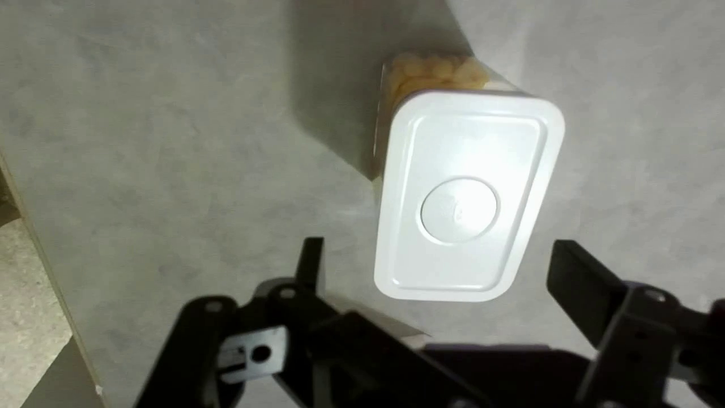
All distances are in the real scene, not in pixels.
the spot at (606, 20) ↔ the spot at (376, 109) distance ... 21.7 cm
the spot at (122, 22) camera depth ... 36.3 cm
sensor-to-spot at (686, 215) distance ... 48.3 cm
